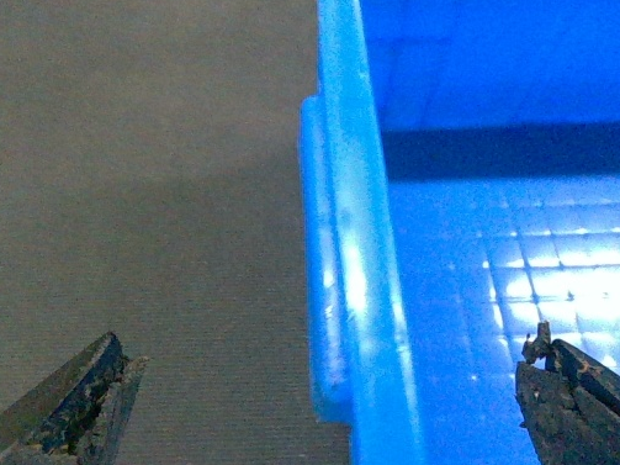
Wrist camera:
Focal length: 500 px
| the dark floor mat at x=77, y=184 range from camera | 34.7 centimeters |
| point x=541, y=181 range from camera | 33.3 centimeters |
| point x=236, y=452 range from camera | 25.4 centimeters |
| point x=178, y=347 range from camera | 28.4 centimeters |
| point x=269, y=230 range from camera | 32.7 centimeters |
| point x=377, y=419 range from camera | 10.6 centimeters |
